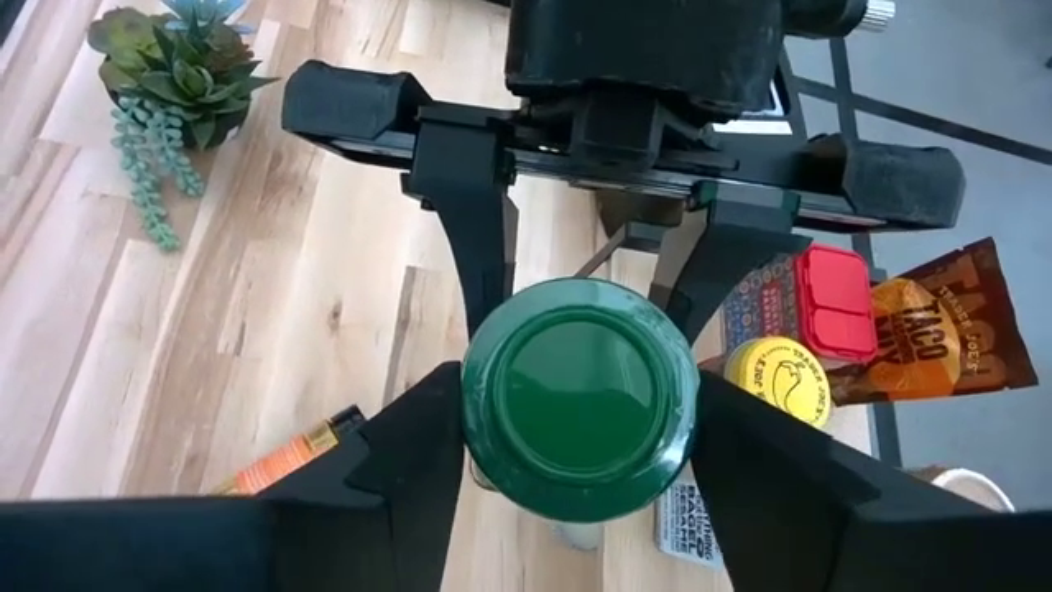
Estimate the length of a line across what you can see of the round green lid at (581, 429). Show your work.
Physical span ≈ 4.3 cm
Edge pixels: (581, 278), (581, 525)
Span in the image = 525 - 278 = 247 px
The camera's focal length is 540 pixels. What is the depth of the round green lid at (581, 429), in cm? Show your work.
Distance = focal length · physical span / span in the image = 540 · 4.3 / 247 = 9.4 cm
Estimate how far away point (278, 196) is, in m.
0.468
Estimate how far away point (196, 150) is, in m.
0.463
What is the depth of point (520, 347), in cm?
9.3
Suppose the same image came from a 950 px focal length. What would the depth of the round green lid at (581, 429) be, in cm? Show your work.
Distance = focal length · physical span / span in the image = 950 · 4.3 / 247 = 16.5 cm
